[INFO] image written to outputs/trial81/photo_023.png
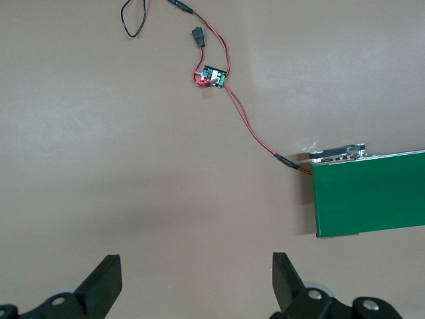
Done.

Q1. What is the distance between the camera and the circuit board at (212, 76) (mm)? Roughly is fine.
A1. Its depth is about 539 millimetres.

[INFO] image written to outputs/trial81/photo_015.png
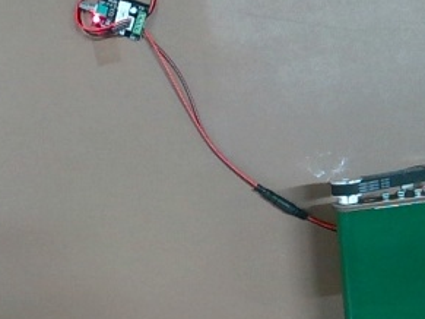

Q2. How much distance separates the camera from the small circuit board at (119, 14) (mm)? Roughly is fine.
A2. Estimated at 544 millimetres.

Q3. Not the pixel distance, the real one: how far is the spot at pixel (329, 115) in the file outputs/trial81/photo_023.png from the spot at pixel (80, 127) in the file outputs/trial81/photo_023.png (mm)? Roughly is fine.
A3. That's roughly 550 millimetres.

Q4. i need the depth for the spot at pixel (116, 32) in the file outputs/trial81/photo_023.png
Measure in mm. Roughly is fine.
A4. About 540 millimetres from the camera.

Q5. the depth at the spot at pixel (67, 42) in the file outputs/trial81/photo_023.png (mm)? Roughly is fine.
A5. The camera is 547 millimetres from the spot at pixel (67, 42) in the file outputs/trial81/photo_023.png.

